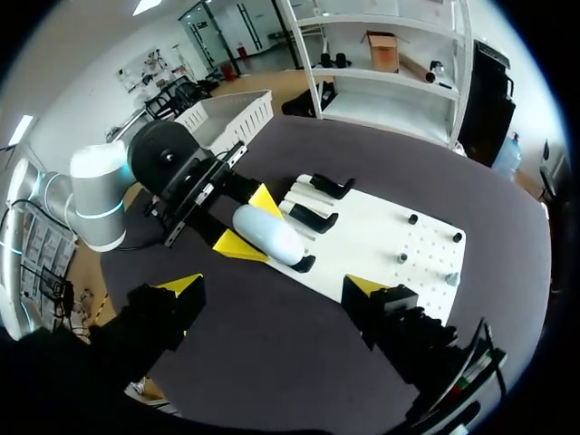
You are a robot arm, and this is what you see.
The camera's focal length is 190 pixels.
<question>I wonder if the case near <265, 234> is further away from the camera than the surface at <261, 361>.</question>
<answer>no</answer>
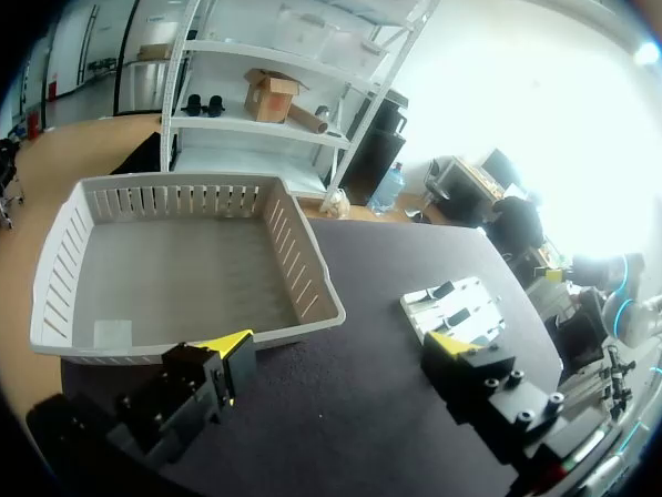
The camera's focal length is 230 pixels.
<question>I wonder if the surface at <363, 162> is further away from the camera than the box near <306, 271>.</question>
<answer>yes</answer>
